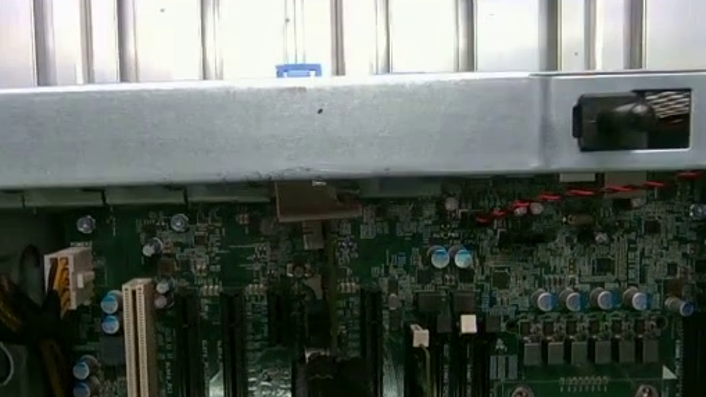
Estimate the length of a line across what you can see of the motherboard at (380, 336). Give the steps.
True span ≈ 27.8 cm
Endpoints: (75, 345), (683, 329)
Apparent span = √((683 − 75)² + (345 − 329)²) = 608 px
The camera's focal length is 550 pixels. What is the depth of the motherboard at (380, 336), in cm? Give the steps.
Distance = focal length × true span / apparent span = 550 × 27.8 / 608 = 25.1 cm
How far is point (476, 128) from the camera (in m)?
0.091
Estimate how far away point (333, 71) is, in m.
0.264
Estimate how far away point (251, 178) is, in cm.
9.3
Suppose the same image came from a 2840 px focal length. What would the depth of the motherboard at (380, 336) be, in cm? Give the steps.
Distance = focal length × true span / apparent span = 2840 × 27.8 / 608 = 129.9 cm
